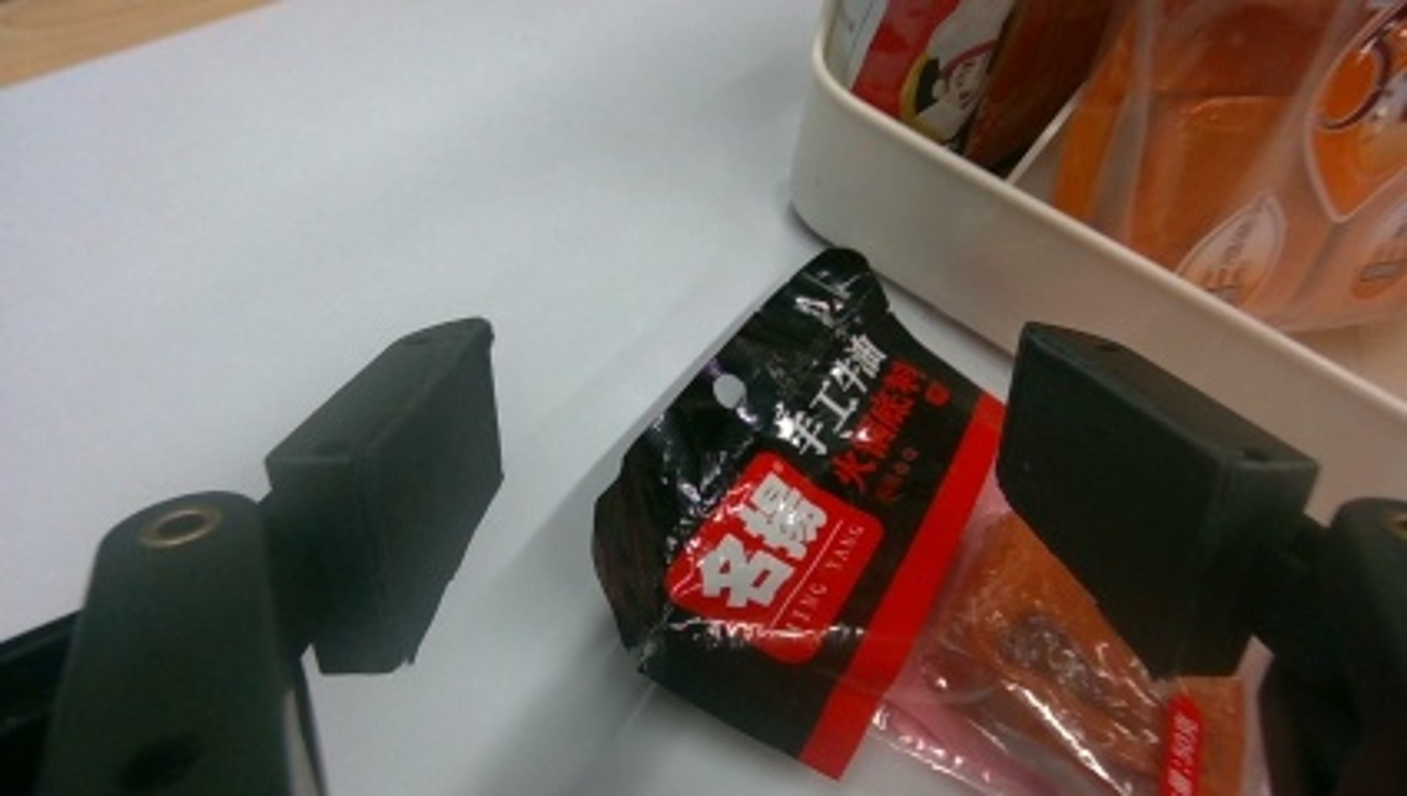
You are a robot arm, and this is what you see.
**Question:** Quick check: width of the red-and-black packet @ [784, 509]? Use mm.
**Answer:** approximately 65 mm

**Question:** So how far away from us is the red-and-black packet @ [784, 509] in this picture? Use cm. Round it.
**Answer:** approximately 15 cm

